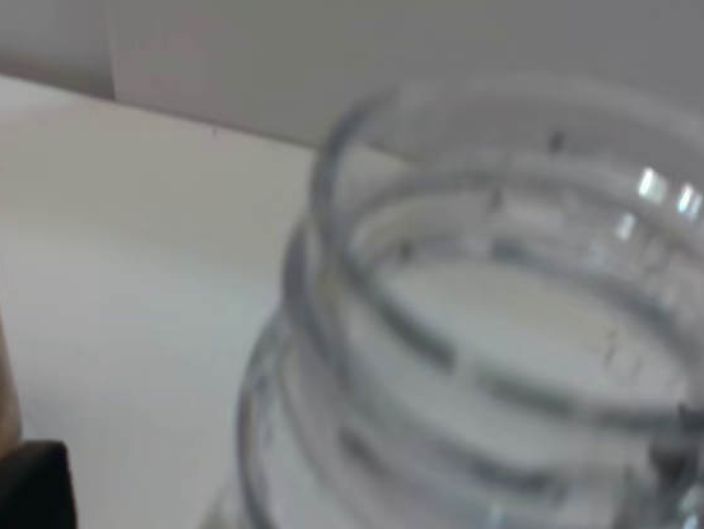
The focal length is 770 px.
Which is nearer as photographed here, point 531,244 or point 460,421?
point 460,421

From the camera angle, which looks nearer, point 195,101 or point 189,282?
point 189,282

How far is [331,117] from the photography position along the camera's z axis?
0.389 m

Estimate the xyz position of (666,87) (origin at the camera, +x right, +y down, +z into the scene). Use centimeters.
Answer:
(13.0, -7.3, 32.5)

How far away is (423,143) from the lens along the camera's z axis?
38.1cm

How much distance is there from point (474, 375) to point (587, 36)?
0.148m

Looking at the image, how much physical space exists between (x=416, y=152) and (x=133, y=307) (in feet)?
0.529

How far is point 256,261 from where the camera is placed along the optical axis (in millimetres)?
325

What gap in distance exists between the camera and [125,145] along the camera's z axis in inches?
15.28

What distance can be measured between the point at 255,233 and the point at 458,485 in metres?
0.144

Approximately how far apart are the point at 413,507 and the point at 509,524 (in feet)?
0.100

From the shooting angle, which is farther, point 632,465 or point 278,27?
point 278,27

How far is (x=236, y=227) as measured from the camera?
0.343 meters

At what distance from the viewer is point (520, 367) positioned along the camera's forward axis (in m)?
0.300

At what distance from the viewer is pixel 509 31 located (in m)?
0.333

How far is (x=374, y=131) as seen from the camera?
385mm

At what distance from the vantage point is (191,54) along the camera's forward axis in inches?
15.71

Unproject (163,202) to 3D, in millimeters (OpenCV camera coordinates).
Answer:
(-85, -28, 353)

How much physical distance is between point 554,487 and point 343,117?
208 mm

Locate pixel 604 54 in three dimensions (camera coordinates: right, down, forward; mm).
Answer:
(104, -87, 325)

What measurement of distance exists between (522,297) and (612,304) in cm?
4.0
